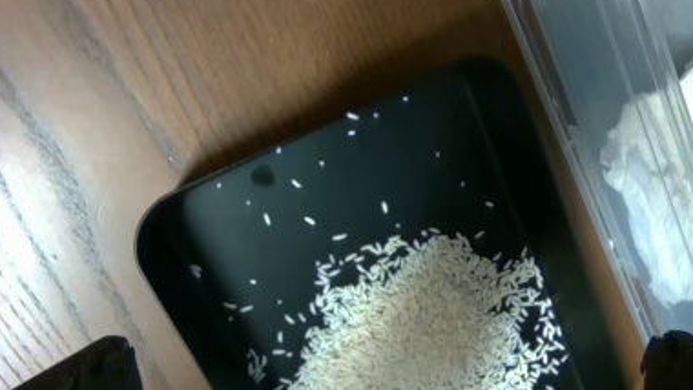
- Tell me the distance between the spot at (x=548, y=206) and the spot at (x=37, y=321). In m, please.
= 0.269
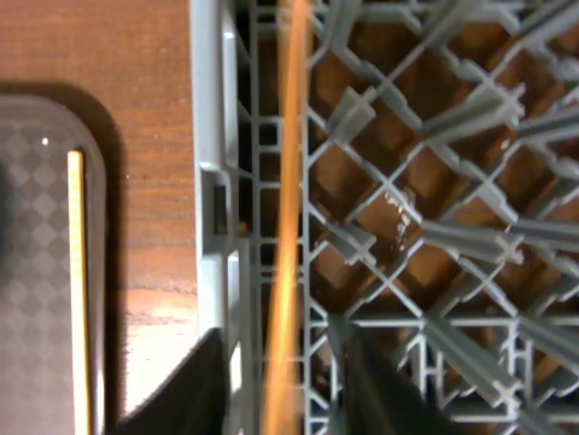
- Tell me the distance between the spot at (x=490, y=324) and the spot at (x=569, y=76). In m, please.
= 0.144
